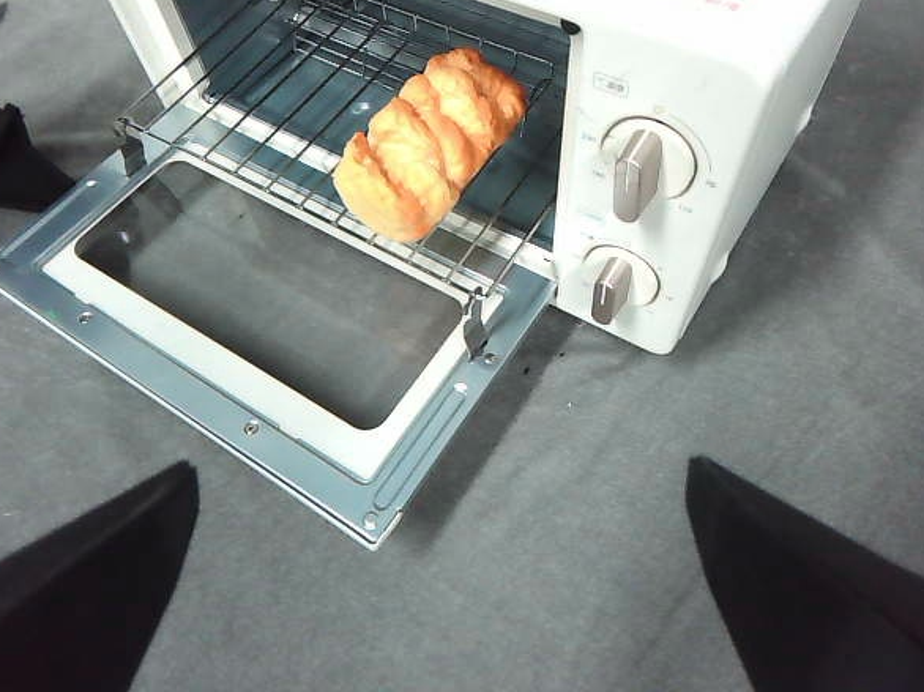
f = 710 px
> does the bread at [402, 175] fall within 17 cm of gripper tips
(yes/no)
no
